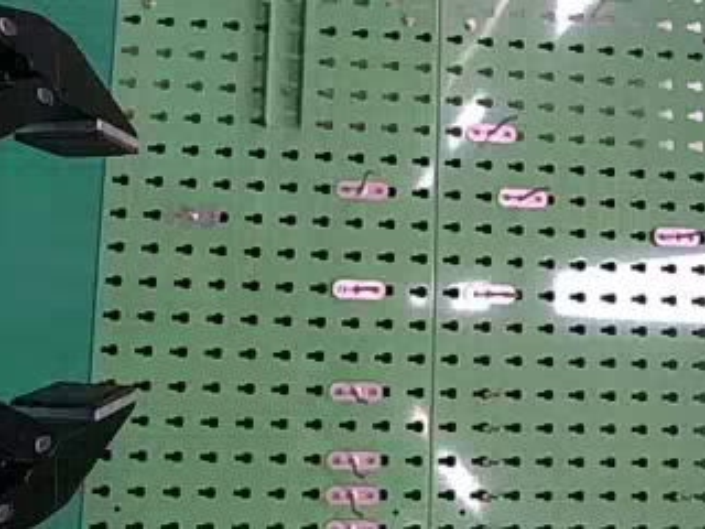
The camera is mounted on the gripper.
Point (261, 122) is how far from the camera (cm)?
Roughly 78.2cm
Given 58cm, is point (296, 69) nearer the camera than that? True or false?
False
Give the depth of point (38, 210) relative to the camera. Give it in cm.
Roughly 72.8cm
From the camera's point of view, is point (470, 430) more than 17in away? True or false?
True
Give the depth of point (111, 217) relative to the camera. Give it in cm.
Roughly 74.0cm
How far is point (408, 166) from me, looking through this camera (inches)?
Roughly 31.0in
